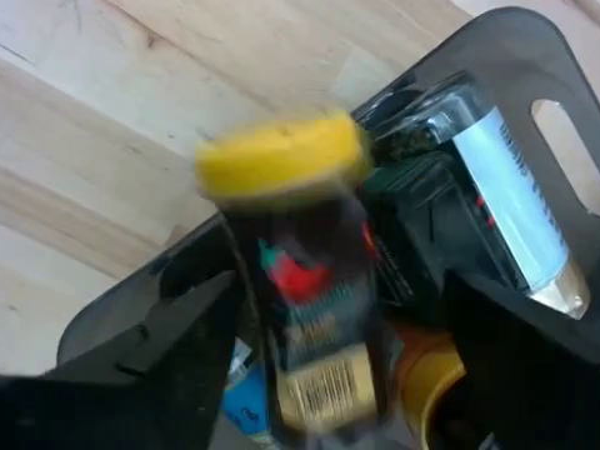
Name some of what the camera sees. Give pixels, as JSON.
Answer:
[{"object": "white label", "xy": [509, 188]}, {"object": "dark grey bin", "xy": [591, 214]}, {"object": "yellow cap", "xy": [285, 155]}]

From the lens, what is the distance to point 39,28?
0.186 m

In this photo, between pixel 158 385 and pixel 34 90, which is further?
pixel 34 90

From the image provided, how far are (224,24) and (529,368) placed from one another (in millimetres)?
187

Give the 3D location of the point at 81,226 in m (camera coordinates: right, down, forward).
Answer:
(-0.106, 0.001, 0.202)

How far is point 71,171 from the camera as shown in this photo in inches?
7.77

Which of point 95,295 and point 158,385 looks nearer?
point 158,385

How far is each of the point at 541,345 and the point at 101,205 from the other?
0.194 meters

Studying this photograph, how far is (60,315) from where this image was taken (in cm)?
20.8

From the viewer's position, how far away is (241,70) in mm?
197

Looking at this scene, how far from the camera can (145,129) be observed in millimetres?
197

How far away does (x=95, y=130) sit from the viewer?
195 millimetres

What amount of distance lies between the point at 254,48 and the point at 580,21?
173 mm

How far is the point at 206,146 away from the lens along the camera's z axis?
201 millimetres

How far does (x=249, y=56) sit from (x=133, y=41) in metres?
0.054

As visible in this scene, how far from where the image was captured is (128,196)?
0.202 m

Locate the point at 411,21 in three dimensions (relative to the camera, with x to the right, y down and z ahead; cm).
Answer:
(5.6, -10.1, 20.1)

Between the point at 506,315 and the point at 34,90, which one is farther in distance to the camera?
the point at 34,90
